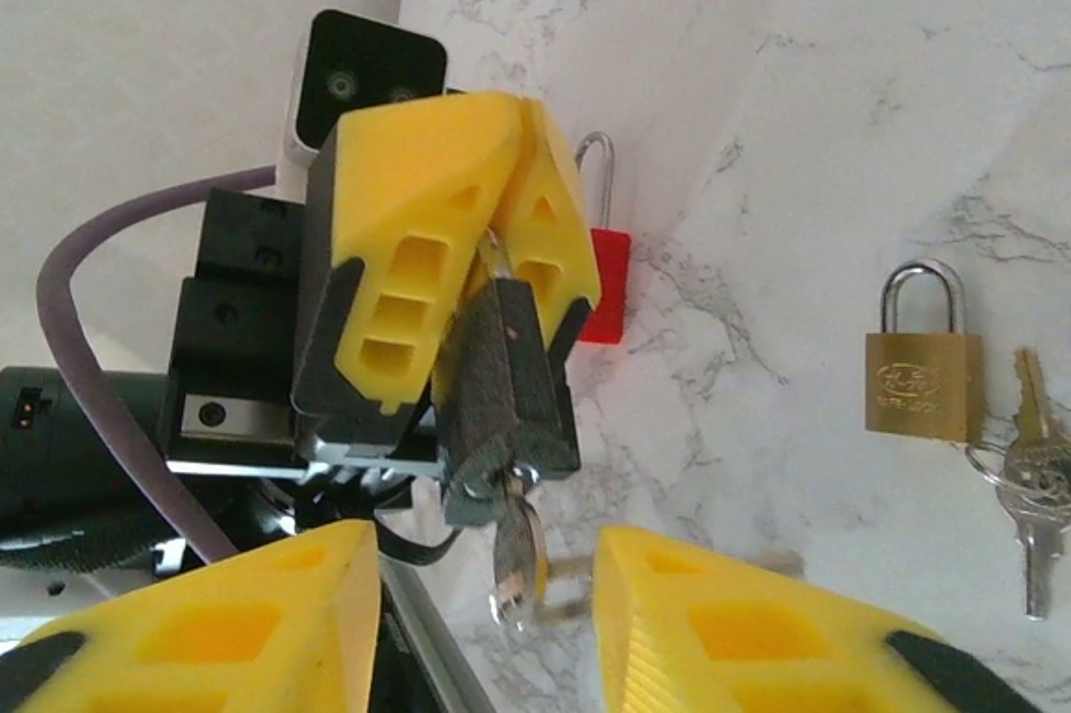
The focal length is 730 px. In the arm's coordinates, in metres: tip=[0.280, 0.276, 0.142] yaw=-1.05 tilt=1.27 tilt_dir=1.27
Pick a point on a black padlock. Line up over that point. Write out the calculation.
Black padlock: at (501, 382)
Going straight down, the gripper lands at: (546, 559)
Error right in the image ≈ -0.004 m
Error up in the image ≈ 0.024 m
Image right, in the arm's axes = (cos(yaw), sin(yaw)) = (cos(-1.05), sin(-1.05)) = (0.498, -0.867)
Image up, in the arm's axes = (-sin(yaw), cos(yaw)) = (0.867, 0.498)
Move = error right × image right + error up × image up = -0.004 × (0.498, -0.867) + 0.024 × (0.867, 0.498) = (0.019, 0.015) m
New position = tip + move = (0.280, 0.276) + (0.019, 0.015) = (0.299, 0.291) m
Distance to move = √(0.019² + 0.015²) = 0.024 m
Lined up to begin with (within 0.02 m)? 0.024 ≥ 0.02, so no
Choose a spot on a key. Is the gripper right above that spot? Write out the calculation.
Key: at (517, 560)
Going straight down, the gripper lands at: (546, 559)
Error right in the image ≈ -0.007 m
Error up in the image ≈ 0.000 m
Image right, in the arm's axes = (cos(yaw), sin(yaw)) = (cos(-1.05), sin(-1.05)) = (0.498, -0.867)
Image up, in the arm's axes = (-sin(yaw), cos(yaw)) = (0.867, 0.498)
Move = error right × image right + error up × image up = -0.007 × (0.498, -0.867) + 0.000 × (0.867, 0.498) = (-0.003, 0.006) m
New position = tip + move = (0.280, 0.276) + (-0.003, 0.006) = (0.277, 0.282) m
Distance to move = √((-0.003)² + 0.006²) = 0.007 m
Lined up (within 0.02 m)? 0.007 < 0.02, so yes
